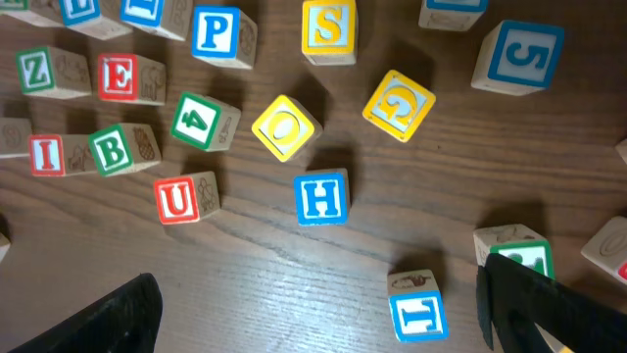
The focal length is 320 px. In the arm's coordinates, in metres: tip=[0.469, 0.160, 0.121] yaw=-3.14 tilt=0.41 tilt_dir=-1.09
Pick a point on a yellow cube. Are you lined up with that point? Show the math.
Yellow cube: at (286, 127)
Going straight down, the gripper lands at: (343, 223)
Error right in the image ≈ -0.034 m
Error up in the image ≈ 0.056 m
Image right, in the arm's axes = (cos(yaw), sin(yaw)) = (cos(-3.14), sin(-3.14)) = (-1.000, -0.002)
Image up, in the arm's axes = (-sin(yaw), cos(yaw)) = (0.002, -1.000)
Move = error right × image right + error up × image up = -0.034 × (-1.000, -0.002) + 0.056 × (0.002, -1.000) = (0.034, -0.056) m
Goal = tip + move = (0.469, 0.160) + (0.034, -0.056) = (0.503, 0.104) m
Distance to move = √(0.034² + (-0.056)²) = 0.066 m
Lined up (within 0.02 m)? 0.066 ≥ 0.02, so no
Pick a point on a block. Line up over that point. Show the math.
Block: at (402, 102)
Going straight down, the gripper lands at: (343, 223)
Error right in the image ≈ 0.032 m
Error up in the image ≈ 0.070 m
Image right, in the arm's axes = (cos(yaw), sin(yaw)) = (cos(-3.14), sin(-3.14)) = (-1.000, -0.002)
Image up, in the arm's axes = (-sin(yaw), cos(yaw)) = (0.002, -1.000)
Move = error right × image right + error up × image up = 0.032 × (-1.000, -0.002) + 0.070 × (0.002, -1.000) = (-0.032, -0.070) m
Goal = tip + move = (0.469, 0.160) + (-0.032, -0.070) = (0.437, 0.090) m
Distance to move = √((-0.032)² + (-0.070)²) = 0.077 m
Lined up to begin with (within 0.02 m)? 0.077 ≥ 0.02, so no
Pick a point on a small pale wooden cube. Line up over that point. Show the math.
Small pale wooden cube: at (16, 130)
Going straight down, the gripper lands at: (343, 223)
Error right in the image ≈ -0.265 m
Error up in the image ≈ 0.057 m
Image right, in the arm's axes = (cos(yaw), sin(yaw)) = (cos(-3.14), sin(-3.14)) = (-1.000, -0.002)
Image up, in the arm's axes = (-sin(yaw), cos(yaw)) = (0.002, -1.000)
Move = error right × image right + error up × image up = -0.265 × (-1.000, -0.002) + 0.057 × (0.002, -1.000) = (0.265, -0.056) m
Goal = tip + move = (0.469, 0.160) + (0.265, -0.056) = (0.734, 0.104) m
Distance to move = √(0.265² + (-0.056)²) = 0.271 m
Lined up to begin with (within 0.02 m)? 0.271 ≥ 0.02, so no
